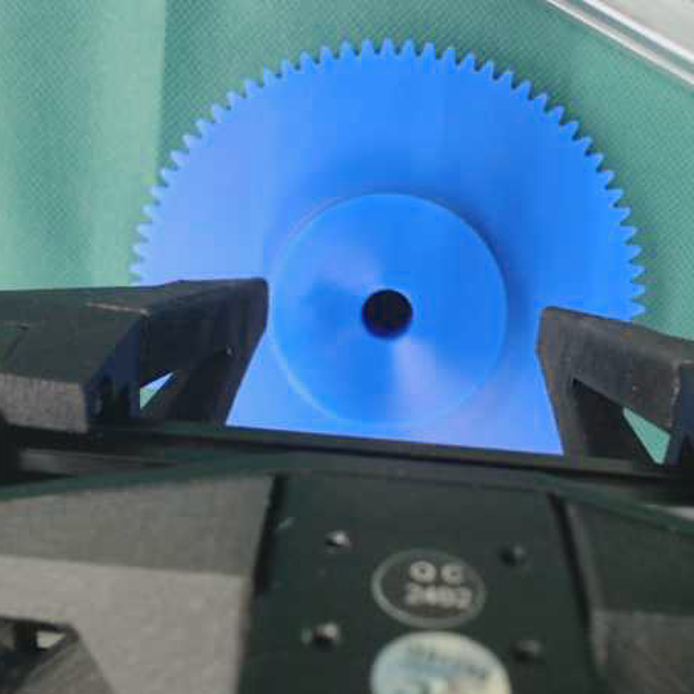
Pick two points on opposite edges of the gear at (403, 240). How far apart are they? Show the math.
Real size ≈ 11.2 cm
Edge pixels: (150, 217), (631, 261)
Size in pixels = √((631 − 150)² + (261 − 217)²) = 483 px
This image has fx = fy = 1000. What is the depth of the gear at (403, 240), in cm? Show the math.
Distance from the camera = focal length × real size ÷ size in pixels = 1000 × 11.2 ÷ 483 = 23.2 cm
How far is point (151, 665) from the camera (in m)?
0.085
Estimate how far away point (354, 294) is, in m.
0.229
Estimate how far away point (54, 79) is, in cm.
22.7
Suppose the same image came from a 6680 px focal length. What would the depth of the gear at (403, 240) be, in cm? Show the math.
Distance from the camera = focal length × real size ÷ size in pixels = 6680 × 11.2 ÷ 483 = 154.9 cm
